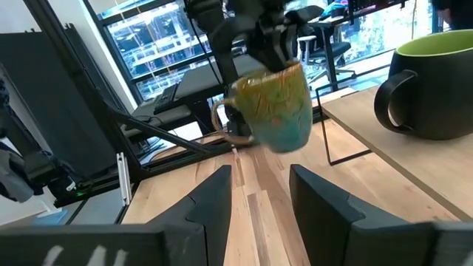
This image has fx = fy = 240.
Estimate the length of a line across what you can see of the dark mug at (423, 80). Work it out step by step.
Actual span ≈ 12.6 cm
Edges: (423, 37), (423, 137)
Span in pixels = 137 - 37 = 100 px
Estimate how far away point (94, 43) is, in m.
3.140
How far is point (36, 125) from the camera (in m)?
2.549
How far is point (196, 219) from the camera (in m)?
0.059
